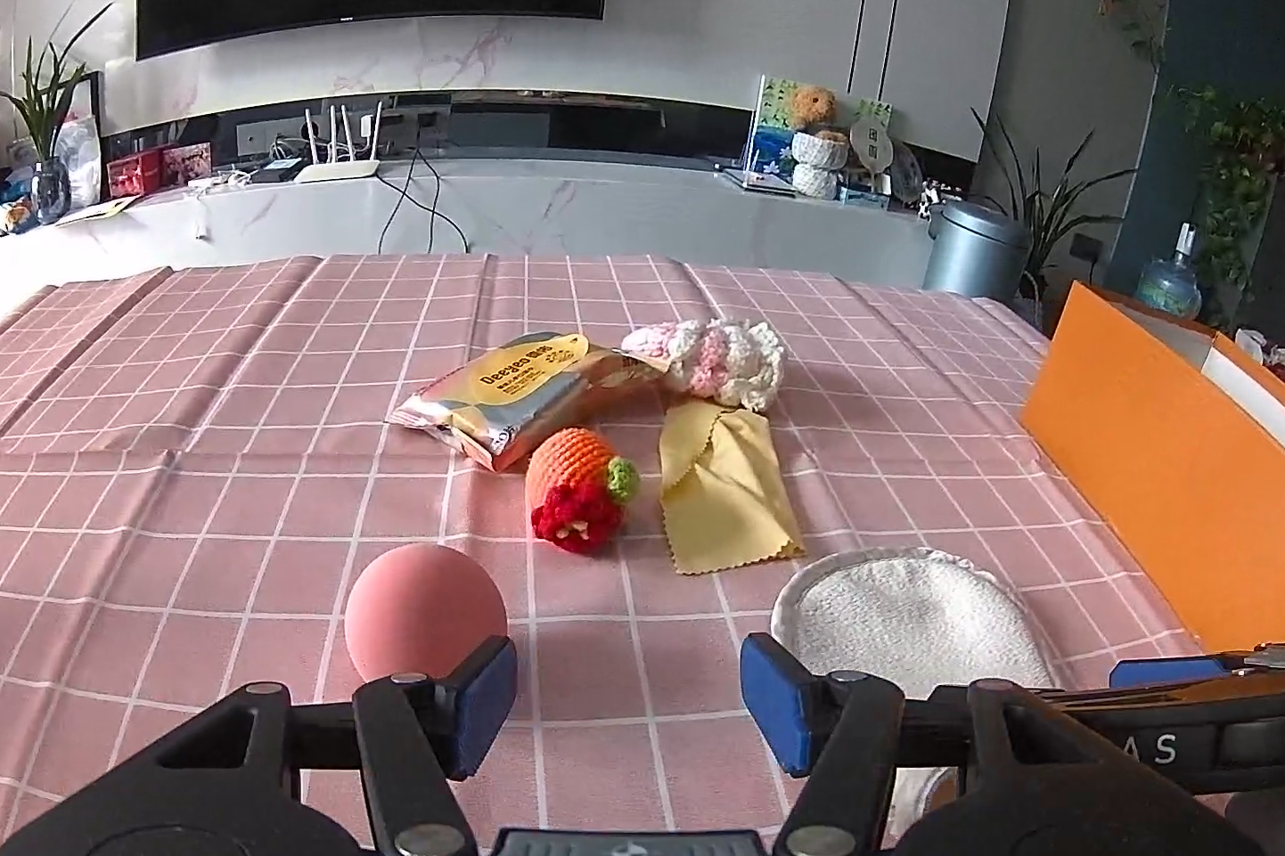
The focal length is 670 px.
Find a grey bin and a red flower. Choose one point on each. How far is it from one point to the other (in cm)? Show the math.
Grey bin: at (974, 247), depth ≈ 135.7 cm
Red flower: at (583, 494), depth ≈ 26.3 cm
Offset in the image plane ≈ 102.7 cm
Depth offset = 135.7 - 26.3 = 109.4 cm
Total distance = sqrt(offset in the image plane^2 + depth offset^2) = sqrt(102.7^2 + 109.4^2) = 150.1 cm
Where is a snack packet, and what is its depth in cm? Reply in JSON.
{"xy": [527, 394], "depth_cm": 32.0}
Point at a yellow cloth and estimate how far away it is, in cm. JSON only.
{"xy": [722, 486], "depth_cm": 31.4}
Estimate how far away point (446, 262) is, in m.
0.562
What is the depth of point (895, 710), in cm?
9.0
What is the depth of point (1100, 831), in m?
0.051
